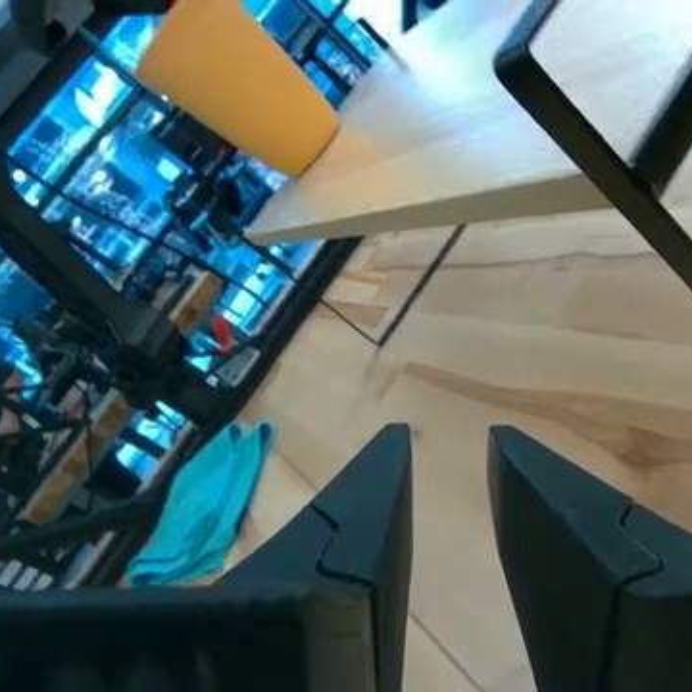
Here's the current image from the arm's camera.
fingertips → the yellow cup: 36 centimeters
